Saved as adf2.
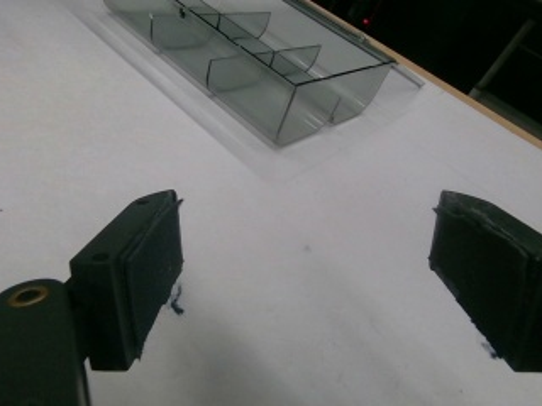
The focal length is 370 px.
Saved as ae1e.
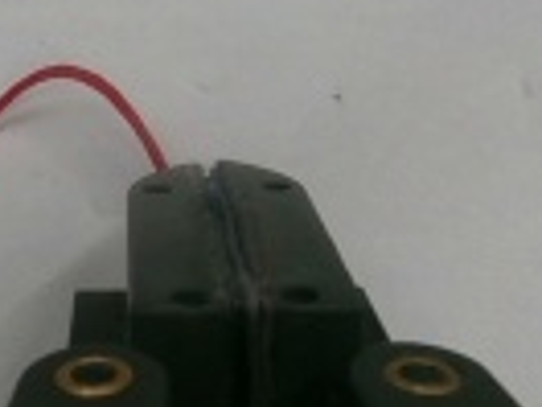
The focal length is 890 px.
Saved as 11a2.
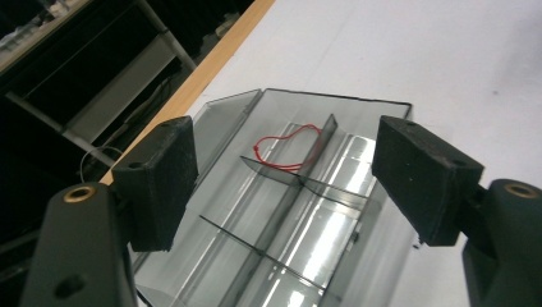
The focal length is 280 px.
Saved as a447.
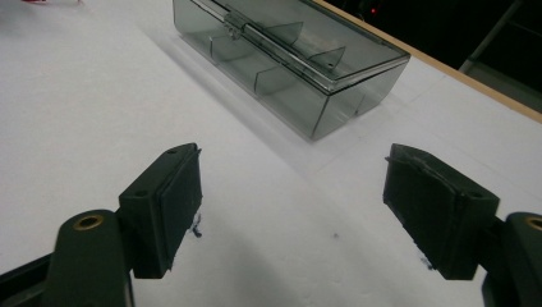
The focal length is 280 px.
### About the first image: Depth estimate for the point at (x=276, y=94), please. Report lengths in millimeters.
Close to 196 millimeters.

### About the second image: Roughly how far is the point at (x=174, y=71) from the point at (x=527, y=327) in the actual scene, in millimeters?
The distance is about 57 millimeters.

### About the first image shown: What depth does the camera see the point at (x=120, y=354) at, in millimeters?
About 68 millimeters.

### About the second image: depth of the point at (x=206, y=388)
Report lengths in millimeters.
83 millimeters or so.

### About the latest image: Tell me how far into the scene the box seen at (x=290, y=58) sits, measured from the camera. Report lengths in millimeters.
I'd say 182 millimeters.

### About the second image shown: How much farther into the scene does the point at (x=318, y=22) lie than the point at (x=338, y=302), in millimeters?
Around 48 millimeters deeper.

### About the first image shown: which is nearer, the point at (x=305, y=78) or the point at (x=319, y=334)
Looks like the point at (x=319, y=334).

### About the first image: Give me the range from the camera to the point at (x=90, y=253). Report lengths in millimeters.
It's roughly 67 millimeters from the lens.

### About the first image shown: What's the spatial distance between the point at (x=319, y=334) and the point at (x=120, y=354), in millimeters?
I'd say 92 millimeters.

